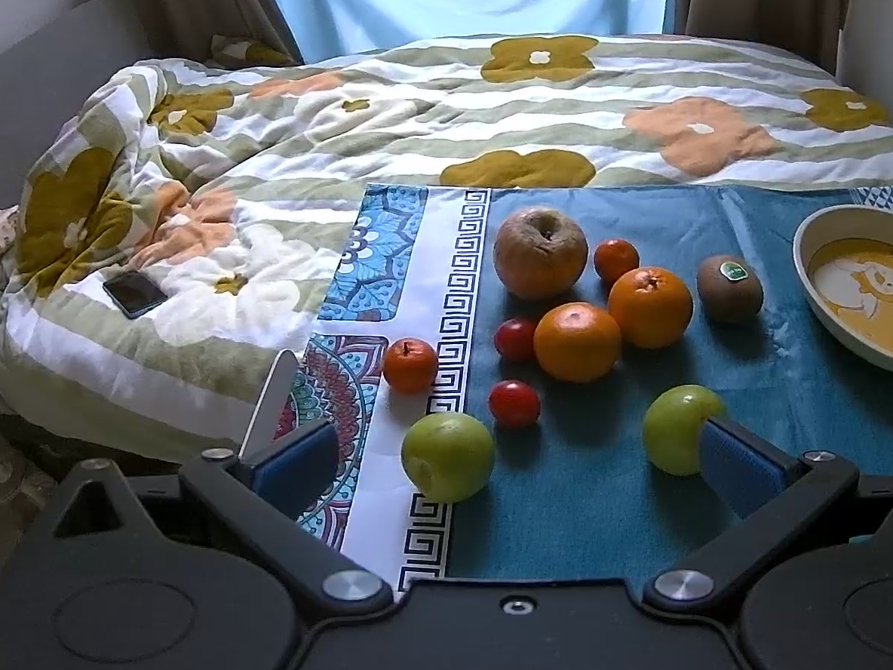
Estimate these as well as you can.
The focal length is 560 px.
If you trim the photo inward from its right edge, which gets cut off first, the kiwi or the brownish apple?

the kiwi

Putting the kiwi and the brownish apple in a lunchbox without changing their sideways order in the image, on which side does the kiwi end up: left or right?

right

Which side of centre, right or left, is the only one the phone is absent from?

right

Using clock directions with 12 straight ahead, is the phone nearer 9 o'clock or 3 o'clock for someone in front of the camera facing it?

3 o'clock

